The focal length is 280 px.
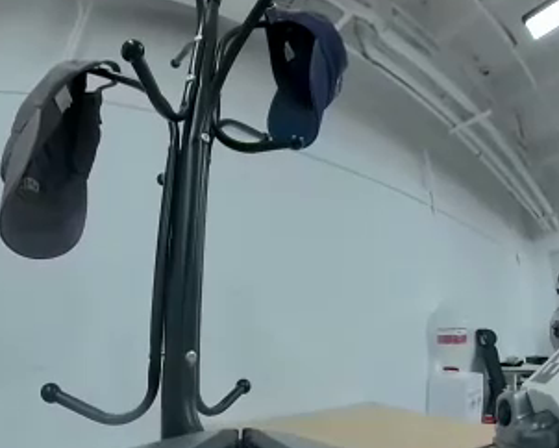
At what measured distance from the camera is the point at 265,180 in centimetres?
150.7

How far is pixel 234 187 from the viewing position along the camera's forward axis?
1.393 m

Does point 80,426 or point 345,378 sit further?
point 345,378

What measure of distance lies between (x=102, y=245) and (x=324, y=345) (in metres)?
1.142

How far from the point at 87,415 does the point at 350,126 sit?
7.237 ft

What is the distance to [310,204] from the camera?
1607 millimetres

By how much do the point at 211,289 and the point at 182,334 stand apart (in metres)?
0.934

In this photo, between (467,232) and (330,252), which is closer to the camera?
(330,252)

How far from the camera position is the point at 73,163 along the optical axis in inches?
14.27

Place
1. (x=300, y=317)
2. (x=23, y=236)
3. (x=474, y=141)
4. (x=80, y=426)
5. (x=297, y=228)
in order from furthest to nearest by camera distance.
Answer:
(x=474, y=141) > (x=297, y=228) > (x=300, y=317) > (x=80, y=426) > (x=23, y=236)

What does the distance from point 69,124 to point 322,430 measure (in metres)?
1.238

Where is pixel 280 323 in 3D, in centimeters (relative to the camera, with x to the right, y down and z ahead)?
(1.1, 45.9, 125.6)

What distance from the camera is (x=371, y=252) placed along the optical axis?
173.8 cm

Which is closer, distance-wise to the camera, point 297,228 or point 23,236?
point 23,236

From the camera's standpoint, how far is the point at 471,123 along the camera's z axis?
218.9 cm

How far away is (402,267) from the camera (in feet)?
6.096

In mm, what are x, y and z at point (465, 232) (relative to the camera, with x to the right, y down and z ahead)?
(1797, 11, 2557)

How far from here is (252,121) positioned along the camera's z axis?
1617 millimetres

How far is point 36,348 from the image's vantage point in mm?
712

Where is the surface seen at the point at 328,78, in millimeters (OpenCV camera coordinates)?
(78, -225, 433)

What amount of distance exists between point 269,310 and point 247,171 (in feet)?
2.341

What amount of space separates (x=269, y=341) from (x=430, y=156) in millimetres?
2358

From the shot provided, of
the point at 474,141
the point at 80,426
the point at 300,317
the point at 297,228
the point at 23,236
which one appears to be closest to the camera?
the point at 23,236
